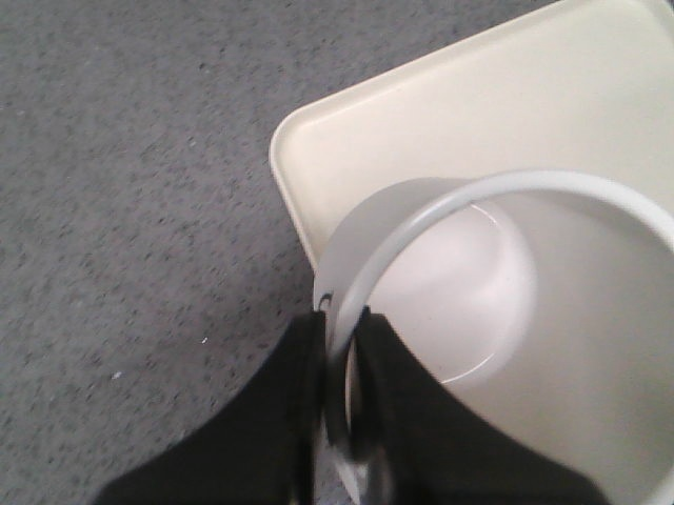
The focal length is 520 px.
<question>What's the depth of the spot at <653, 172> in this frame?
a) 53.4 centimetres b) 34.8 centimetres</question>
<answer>b</answer>
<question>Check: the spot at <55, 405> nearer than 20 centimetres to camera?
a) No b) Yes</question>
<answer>a</answer>
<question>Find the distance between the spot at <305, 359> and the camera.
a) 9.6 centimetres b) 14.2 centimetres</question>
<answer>a</answer>
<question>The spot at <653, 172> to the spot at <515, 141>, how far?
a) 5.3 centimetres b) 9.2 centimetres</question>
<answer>b</answer>
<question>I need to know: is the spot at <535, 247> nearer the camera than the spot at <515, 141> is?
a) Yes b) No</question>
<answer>a</answer>
